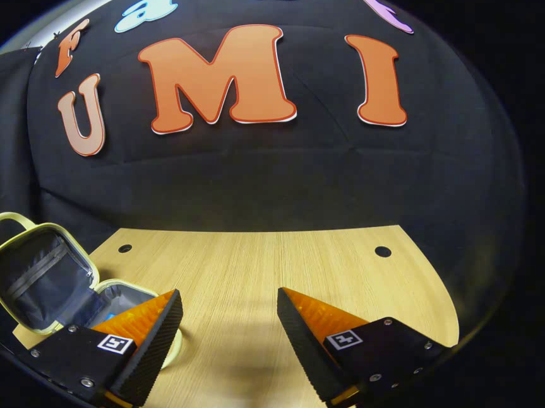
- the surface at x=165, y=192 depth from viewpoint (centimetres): 53
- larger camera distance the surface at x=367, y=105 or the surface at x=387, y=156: surface at x=387, y=156
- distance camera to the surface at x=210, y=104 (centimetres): 39
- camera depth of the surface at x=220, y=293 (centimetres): 41
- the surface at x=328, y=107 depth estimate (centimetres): 39
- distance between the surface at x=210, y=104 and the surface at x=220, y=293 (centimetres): 49
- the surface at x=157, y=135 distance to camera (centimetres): 42
